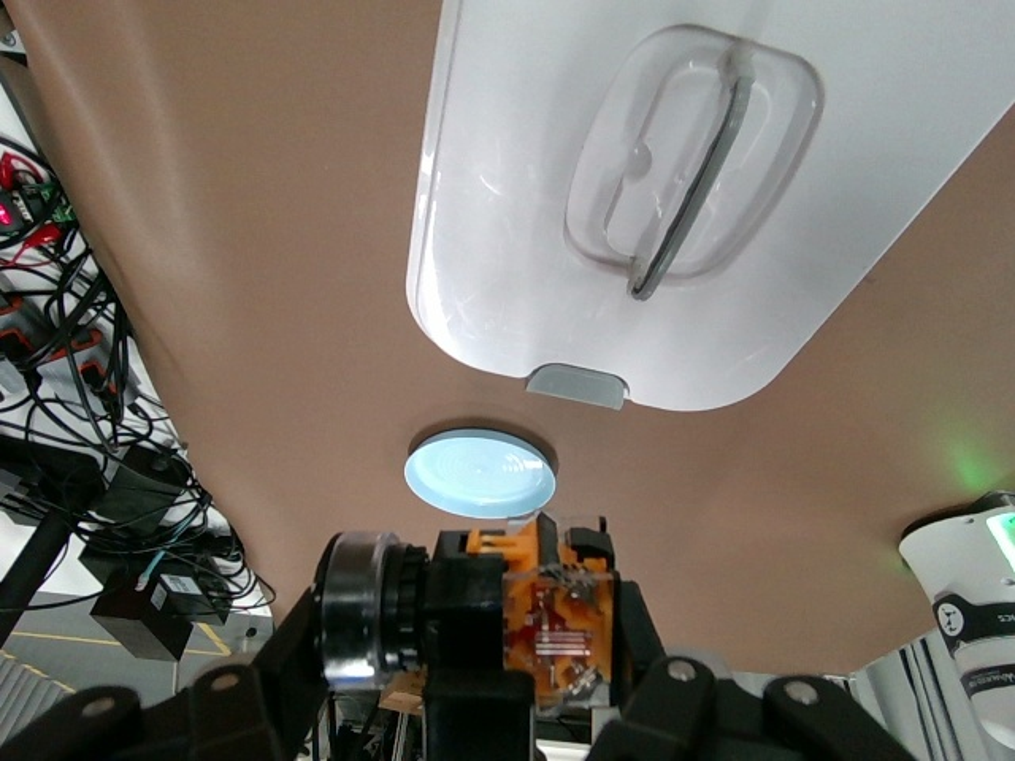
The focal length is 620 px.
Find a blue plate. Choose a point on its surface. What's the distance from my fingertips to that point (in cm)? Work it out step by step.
Where the fingertips would meet: at (470, 606), depth ~ 16.4 cm
Blue plate: at (470, 471), depth ~ 76.0 cm
Forward = object depth - fingertip depth = 76.0 - 16.4 = 59.6 cm
Right of the fingertips ~ -4.0 cm
Down from the fingertips ~ 5.0 cm
Total distance = sqrt(forward**2 + right**2 + down**2) = sqrt(59.6**2 + (-4.0)**2 + 5.0**2) = 59.9 cm
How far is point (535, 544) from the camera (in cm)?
14.5
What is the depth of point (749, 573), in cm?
92.9
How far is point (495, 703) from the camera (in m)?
0.130
